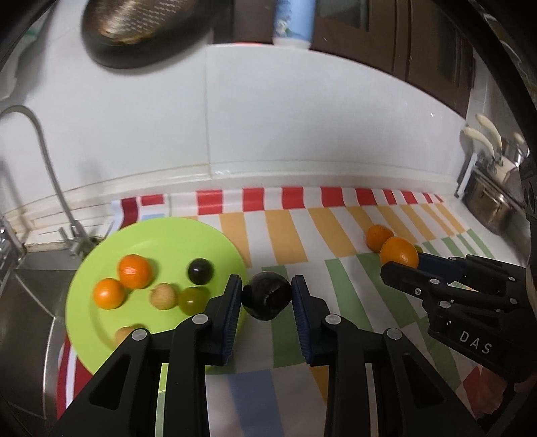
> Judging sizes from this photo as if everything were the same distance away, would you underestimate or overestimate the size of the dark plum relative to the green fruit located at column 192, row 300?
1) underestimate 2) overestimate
2
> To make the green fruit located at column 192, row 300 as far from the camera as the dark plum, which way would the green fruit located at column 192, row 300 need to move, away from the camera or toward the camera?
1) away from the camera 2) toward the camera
2
